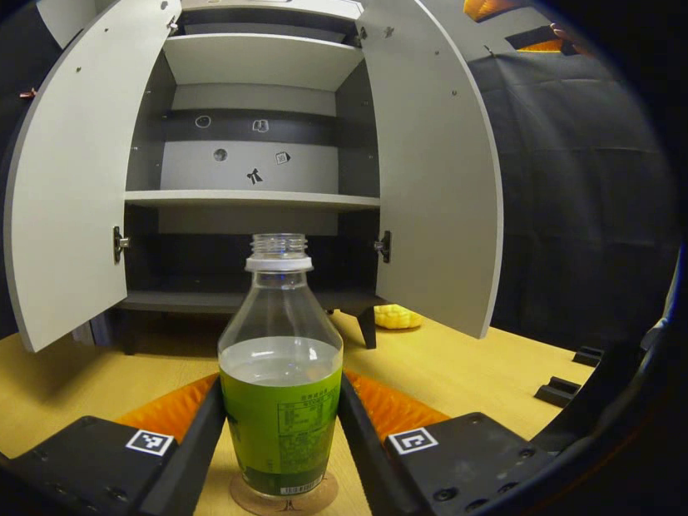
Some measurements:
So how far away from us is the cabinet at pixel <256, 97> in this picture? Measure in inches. Close to 24.4 in.
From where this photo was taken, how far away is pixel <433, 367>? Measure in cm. 44.9 cm.
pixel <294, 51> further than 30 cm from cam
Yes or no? Yes
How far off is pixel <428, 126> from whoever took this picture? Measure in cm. That's 34.6 cm.
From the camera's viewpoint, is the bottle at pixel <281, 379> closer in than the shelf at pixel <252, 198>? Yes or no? Yes
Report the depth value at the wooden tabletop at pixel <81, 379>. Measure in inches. 8.5 in.
